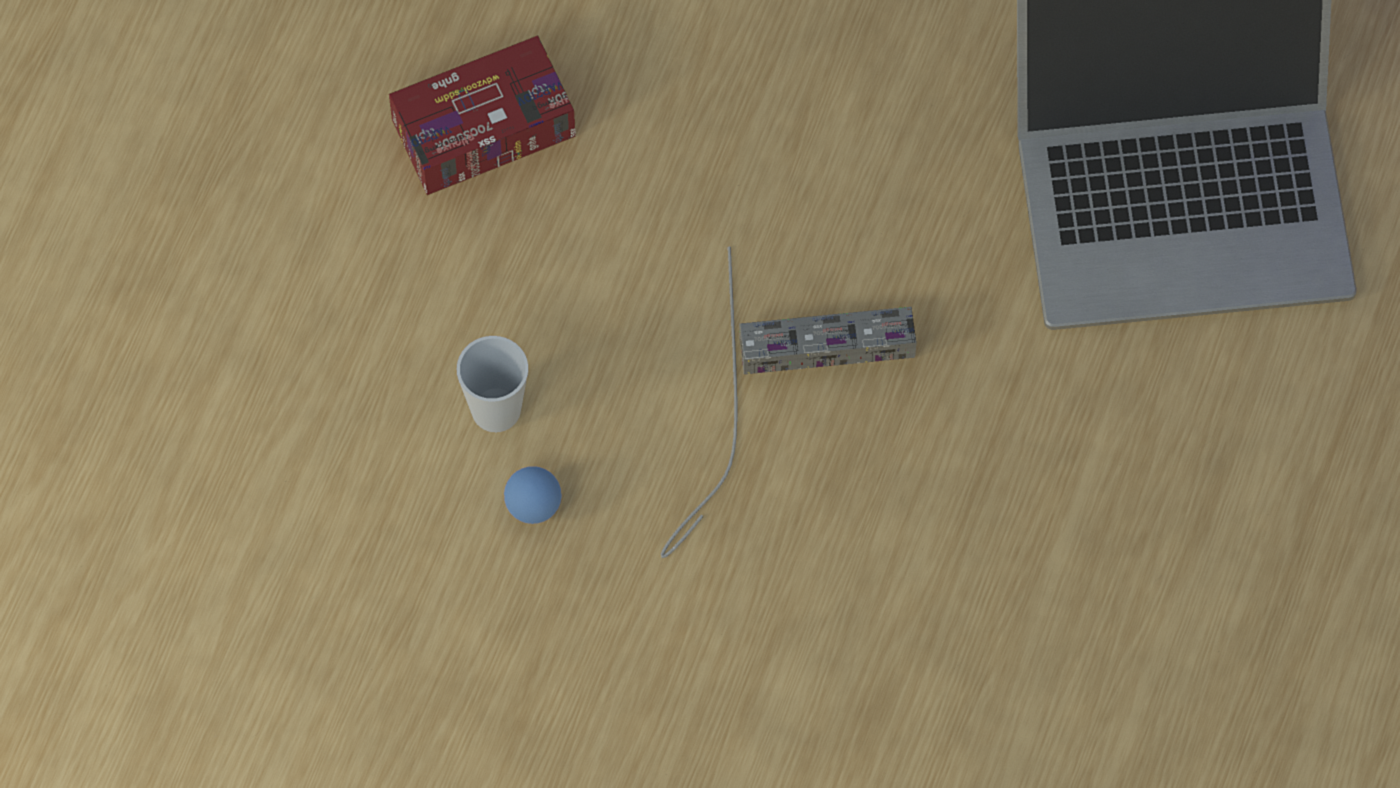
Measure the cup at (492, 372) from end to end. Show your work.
Real size ≈ 9.9 cm
Endpoints: (492, 336), (492, 431)
Size in the image = 431 − 336 = 95 px
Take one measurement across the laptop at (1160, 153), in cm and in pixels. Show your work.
Real size ≈ 31.8 cm
Endpoints: (1021, 166), (1330, 138)
Size in the image = √((1330 − 1021)² + (166 − 138)²) = 310 px
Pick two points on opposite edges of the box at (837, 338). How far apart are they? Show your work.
Real size ≈ 17.4 cm
Endpoints: (741, 349), (914, 331)
Size in the image = √((914 − 741)² + (349 − 331)²) = 174 px
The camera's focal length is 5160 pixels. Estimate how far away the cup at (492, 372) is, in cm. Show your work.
Depth = focal length × real size ÷ size in the image = 5160 × 9.9 ÷ 95 = 537.7 cm
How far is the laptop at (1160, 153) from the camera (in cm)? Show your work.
Depth = focal length × real size ÷ size in the image = 5160 × 31.8 ÷ 310 = 529.3 cm
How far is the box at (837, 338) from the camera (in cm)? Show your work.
Depth = focal length × real size ÷ size in the image = 5160 × 17.4 ÷ 174 = 516.0 cm
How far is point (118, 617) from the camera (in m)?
5.08
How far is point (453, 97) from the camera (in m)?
5.24
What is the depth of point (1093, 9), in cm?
516.9
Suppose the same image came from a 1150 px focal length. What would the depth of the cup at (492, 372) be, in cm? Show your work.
Depth = focal length × real size ÷ size in the image = 1150 × 9.9 ÷ 95 = 119.8 cm
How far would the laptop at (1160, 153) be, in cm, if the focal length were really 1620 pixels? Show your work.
Depth = focal length × real size ÷ size in the image = 1620 × 31.8 ÷ 310 = 166.2 cm
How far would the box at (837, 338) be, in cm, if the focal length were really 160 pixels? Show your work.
Depth = focal length × real size ÷ size in the image = 160 × 17.4 ÷ 174 = 16.0 cm
